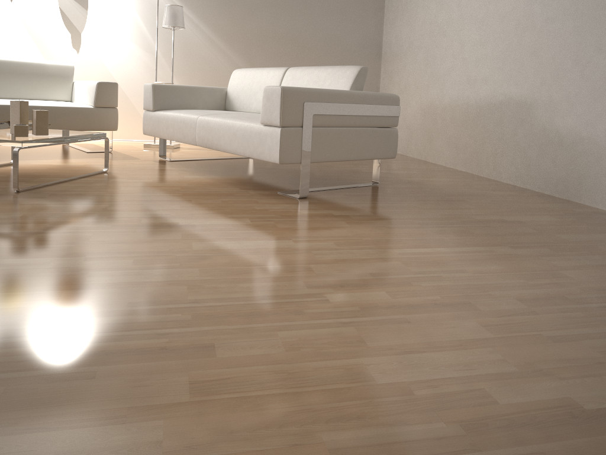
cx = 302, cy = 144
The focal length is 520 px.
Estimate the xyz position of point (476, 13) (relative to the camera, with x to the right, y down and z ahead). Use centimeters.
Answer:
(136, -103, 406)

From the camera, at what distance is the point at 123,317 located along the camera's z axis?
1198 millimetres

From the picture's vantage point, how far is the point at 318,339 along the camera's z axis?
1.13m

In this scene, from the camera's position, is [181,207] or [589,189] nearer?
[181,207]

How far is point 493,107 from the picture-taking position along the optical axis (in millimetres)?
3816

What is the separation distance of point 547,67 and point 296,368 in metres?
2.89

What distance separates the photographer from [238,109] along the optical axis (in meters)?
4.00

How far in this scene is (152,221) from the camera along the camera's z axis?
2.08 metres

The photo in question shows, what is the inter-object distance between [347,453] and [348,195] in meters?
2.12

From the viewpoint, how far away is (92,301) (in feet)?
4.19

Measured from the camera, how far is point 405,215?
2.42 metres

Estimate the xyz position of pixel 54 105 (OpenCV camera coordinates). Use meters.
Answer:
(-1.87, -0.29, 3.89)

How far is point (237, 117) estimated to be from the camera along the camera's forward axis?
307 centimetres

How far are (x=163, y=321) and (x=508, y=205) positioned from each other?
215 centimetres

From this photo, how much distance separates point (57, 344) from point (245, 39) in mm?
4705

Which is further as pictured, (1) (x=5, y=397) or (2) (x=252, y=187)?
(2) (x=252, y=187)

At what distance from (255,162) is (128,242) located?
2312mm

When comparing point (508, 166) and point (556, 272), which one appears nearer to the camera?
point (556, 272)

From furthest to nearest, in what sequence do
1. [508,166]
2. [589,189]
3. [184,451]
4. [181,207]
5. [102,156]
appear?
[102,156] > [508,166] > [589,189] > [181,207] > [184,451]

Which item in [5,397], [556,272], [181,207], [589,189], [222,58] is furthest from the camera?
[222,58]

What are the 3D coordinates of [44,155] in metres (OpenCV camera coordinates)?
(-1.95, 0.08, 3.90)

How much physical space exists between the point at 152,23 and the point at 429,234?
4.10m

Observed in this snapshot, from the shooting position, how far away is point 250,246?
1.81 meters
